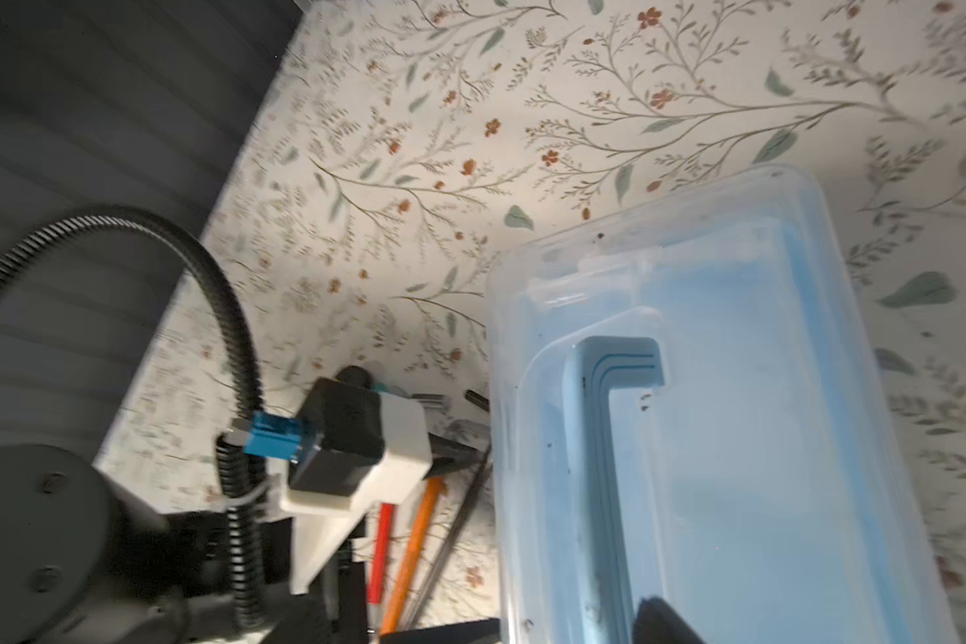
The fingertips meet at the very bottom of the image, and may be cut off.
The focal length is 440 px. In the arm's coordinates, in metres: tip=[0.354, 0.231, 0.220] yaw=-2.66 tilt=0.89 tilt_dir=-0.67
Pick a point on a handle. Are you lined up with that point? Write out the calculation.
Handle: at (612, 363)
Spot straight below the gripper: (632, 561)
Error right in the picture ≈ 0.024 m (measured parallel to the ground, though from here the point appears left of the landing spot)
Error up in the picture ≈ 0.070 m
Picture right, in the arm's axes = (cos(yaw), sin(yaw)) = (cos(-2.66), sin(-2.66)) = (-0.886, -0.463)
Picture up, in the arm's axes = (-sin(yaw), cos(yaw)) = (0.463, -0.886)
Move = error right × picture right + error up × picture up = 0.024 × (-0.886, -0.463) + 0.070 × (0.463, -0.886) = (0.011, -0.073) m
New position = tip + move = (0.354, 0.231) + (0.011, -0.073) = (0.365, 0.158) m
Distance to move = √(0.011² + (-0.073)²) = 0.074 m
Lined up (within 0.02 m)? 0.074 ≥ 0.02, so no
